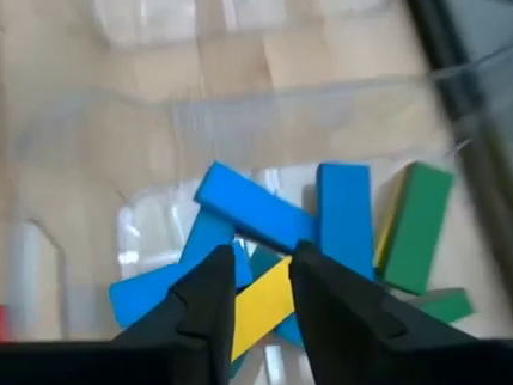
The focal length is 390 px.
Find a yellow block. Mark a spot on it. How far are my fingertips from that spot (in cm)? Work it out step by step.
Where the fingertips would meet: pixel (263, 260), depth ≈ 10.9 cm
Yellow block: pixel (261, 306), depth ≈ 20.7 cm
Forward = object depth − fingertip depth = 20.7 − 10.9 = 9.8 cm
Right of the fingertips ≈ 0.8 cm
Down from the fingertips ≈ 4.1 cm
Total distance = √(forward² + right² + down²) = √(9.8² + 0.8² + 4.1²) = 10.7 cm
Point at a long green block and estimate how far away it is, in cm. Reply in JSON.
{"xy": [415, 224], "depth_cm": 22.1}
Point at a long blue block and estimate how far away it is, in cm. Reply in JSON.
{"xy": [255, 208], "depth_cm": 22.1}
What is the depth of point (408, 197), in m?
0.225
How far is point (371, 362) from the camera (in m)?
0.061
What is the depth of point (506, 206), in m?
0.245
